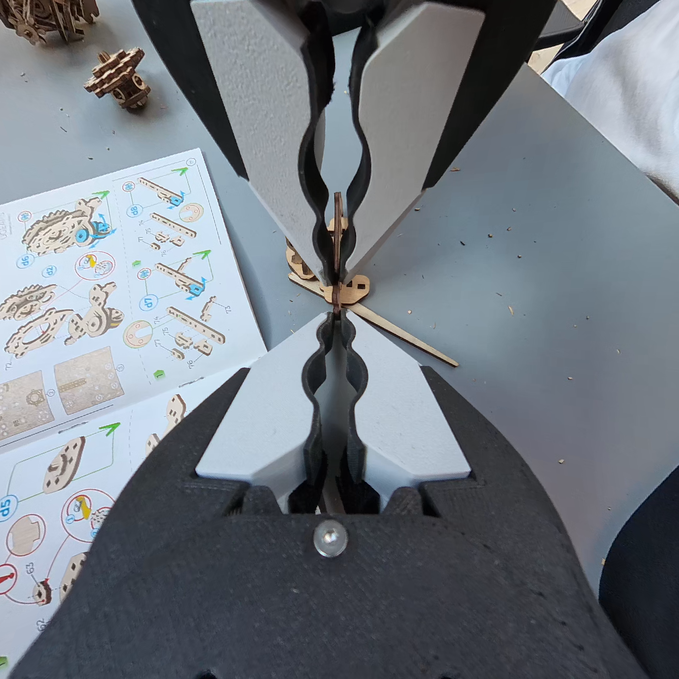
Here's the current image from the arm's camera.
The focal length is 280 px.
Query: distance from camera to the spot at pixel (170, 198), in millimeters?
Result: 180 mm or so.
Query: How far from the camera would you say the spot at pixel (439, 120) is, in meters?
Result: It's roughly 0.077 m from the lens.
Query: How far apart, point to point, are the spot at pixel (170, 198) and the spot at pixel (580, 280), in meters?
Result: Roughly 0.255 m.
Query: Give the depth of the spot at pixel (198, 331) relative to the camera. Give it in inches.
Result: Close to 5.9 in.
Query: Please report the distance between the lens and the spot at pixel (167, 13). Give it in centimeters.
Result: The camera is 6.4 cm from the spot at pixel (167, 13).
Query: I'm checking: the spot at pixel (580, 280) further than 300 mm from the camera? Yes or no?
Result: No
